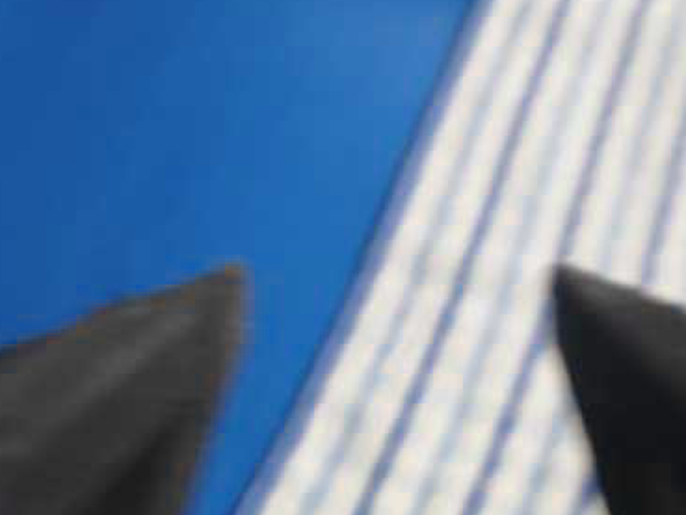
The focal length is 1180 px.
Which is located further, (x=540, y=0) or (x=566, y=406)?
(x=540, y=0)

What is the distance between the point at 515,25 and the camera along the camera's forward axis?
0.42m

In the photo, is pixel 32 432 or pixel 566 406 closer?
pixel 32 432

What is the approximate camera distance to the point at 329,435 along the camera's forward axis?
1.064ft

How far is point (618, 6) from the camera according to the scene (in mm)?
423

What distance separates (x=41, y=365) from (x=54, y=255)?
0.830ft

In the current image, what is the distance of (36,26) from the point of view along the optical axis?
1.376 feet

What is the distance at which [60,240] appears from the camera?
36.4cm

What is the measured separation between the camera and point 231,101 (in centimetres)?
39.8

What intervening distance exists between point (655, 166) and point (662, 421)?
0.902 ft

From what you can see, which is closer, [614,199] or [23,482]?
[23,482]

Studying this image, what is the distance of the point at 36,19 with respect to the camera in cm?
42.2

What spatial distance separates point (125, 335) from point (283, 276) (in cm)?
23.0

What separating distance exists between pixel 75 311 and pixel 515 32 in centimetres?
18.1

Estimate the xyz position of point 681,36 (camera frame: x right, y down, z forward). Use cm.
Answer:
(12.0, -7.8, 41.4)

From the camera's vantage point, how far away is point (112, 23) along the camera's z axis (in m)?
0.42

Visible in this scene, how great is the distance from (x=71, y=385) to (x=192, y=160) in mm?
277

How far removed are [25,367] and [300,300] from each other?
23.6cm

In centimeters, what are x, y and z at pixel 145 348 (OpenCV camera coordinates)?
(-2.1, 1.0, 12.5)

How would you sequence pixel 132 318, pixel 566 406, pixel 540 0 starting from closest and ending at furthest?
1. pixel 132 318
2. pixel 566 406
3. pixel 540 0

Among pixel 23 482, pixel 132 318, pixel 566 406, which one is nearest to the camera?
pixel 23 482

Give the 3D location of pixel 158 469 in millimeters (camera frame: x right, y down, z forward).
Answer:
(-21, 25, 139)

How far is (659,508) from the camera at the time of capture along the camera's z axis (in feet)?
0.43
